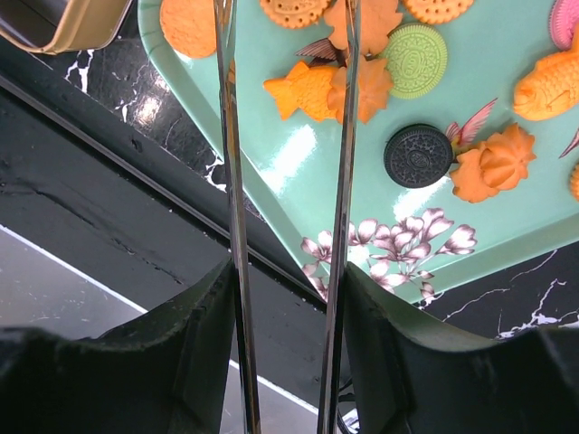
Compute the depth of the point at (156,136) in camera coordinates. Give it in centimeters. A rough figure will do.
28
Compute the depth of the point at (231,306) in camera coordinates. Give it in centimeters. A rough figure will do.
13
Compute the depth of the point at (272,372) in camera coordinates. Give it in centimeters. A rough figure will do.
39
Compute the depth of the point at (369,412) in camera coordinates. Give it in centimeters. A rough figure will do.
9
